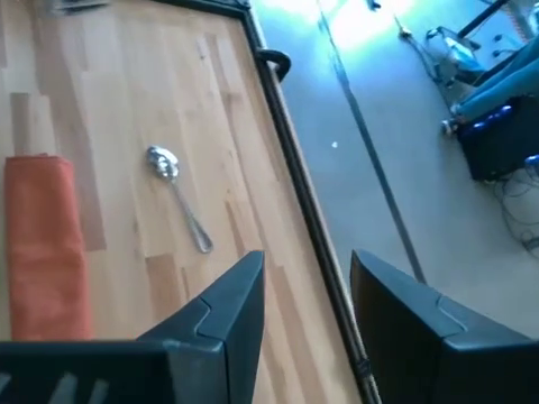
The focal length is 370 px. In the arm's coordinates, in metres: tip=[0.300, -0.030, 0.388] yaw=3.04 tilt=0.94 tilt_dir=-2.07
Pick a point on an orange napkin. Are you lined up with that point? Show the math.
Orange napkin: at (44, 239)
Going straight down, the gripper lands at: (124, 359)
Error right in the image ≈ -0.114 m
Error up in the image ≈ 0.121 m
Image right, in the arm's axes = (cos(yaw), sin(yaw)) = (cos(3.04), sin(3.04)) = (-0.995, 0.101)
Image up, in the arm's axes = (-sin(yaw), cos(yaw)) = (-0.101, -0.995)
Move = error right · image right + error up · image up = -0.114 · (-0.995, 0.101) + 0.121 · (-0.101, -0.995) = (0.101, -0.132) m
Target = tip + move = (0.300, -0.030) + (0.101, -0.132) = (0.401, -0.162) m
Length of the move = √(0.101² + (-0.132)²) = 0.166 m
Lined up (within 0.02 m)? 0.166 ≥ 0.02, so no
